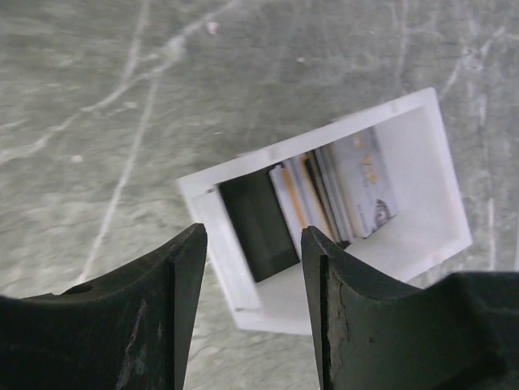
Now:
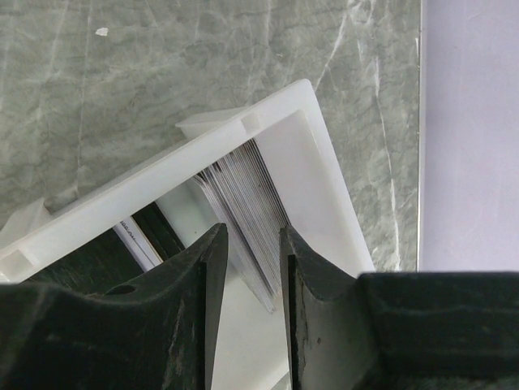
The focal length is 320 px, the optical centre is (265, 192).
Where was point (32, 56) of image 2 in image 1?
[264, 69]
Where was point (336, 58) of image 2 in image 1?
[449, 91]
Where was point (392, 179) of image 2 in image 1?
[491, 198]
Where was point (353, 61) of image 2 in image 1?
[463, 95]
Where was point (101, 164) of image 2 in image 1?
[284, 137]
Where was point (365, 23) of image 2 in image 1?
[476, 68]
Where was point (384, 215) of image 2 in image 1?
[481, 229]
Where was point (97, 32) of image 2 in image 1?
[298, 59]
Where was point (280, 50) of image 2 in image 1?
[407, 82]
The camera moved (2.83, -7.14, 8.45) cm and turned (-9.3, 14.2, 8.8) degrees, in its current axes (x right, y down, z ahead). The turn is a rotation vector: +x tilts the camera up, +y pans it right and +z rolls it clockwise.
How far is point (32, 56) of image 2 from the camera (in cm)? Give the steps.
In image 1: (264, 69)
Lens distortion: small
With the camera's turn undone = (264, 69) rotated by (9.3, -14.2, -8.8) degrees = (154, 6)
Disparity in x = 154 - 32 = 122 px
Pixels from centre = 154 - 265 = -111 px
Depth = (focal length · move right - pixels from centre · move ahead) / disparity = (320 · 2.83 - (-111) · 8.45) / 122 = (905.6 - (-937.95)) / 122 = 1843.55 / 122 = 15.1 cm
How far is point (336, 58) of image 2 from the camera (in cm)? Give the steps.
In image 1: (449, 91)
Lens distortion: small
With the camera's turn undone = (449, 91) rotated by (9.3, -14.2, -8.8) degrees = (344, 23)
Disparity in y = 23 - 58 = -35 px
Pixels from centre = 23 - 192 = -169 px
Depth = (focal length · move down - pixels from centre · move ahead) / disparity = (320 · (-7.14) - (-169) · 8.45) / (-35) = (-2284.8 - (-1428.05)) / (-35) = -856.75 / (-35) = 24.5 cm
